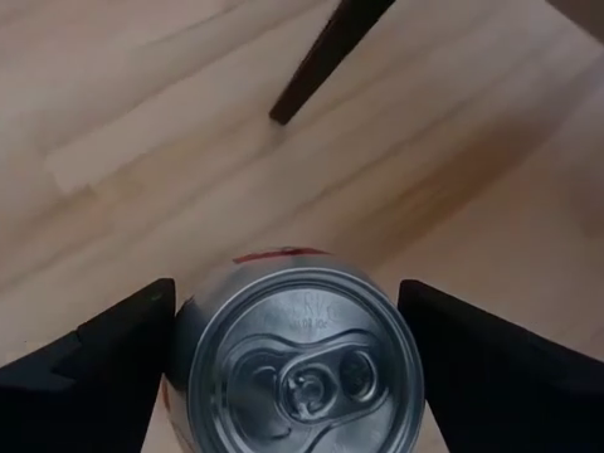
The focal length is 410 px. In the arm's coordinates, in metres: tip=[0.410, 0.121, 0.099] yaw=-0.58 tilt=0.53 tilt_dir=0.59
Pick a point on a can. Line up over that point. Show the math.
Can: at (296, 359)
Spot straight below the gripper: (288, 301)
Gap right in the picture ~ -0.005 m
Gap up in the picture ~ -0.011 m
Picture right, in the arm's axes = (cos(yaw), sin(yaw)) = (cos(-0.58), sin(-0.58)) = (0.836, -0.548)
Picture up, in the arm's axes = (-sin(yaw), cos(yaw)) = (0.548, 0.836)
Move = gap right * picture right + gap up * picture up = -0.005 * (0.836, -0.548) + (-0.011) * (0.548, 0.836) = (-0.010, -0.006) m
Target = tip + move = (0.410, 0.121) + (-0.010, -0.006) = (0.400, 0.115) m
Length of the move = sqrt((-0.010)**2 + (-0.006)**2) = 0.012 m
Lined up before moving (within 0.02 m)? 0.012 < 0.02, so yes
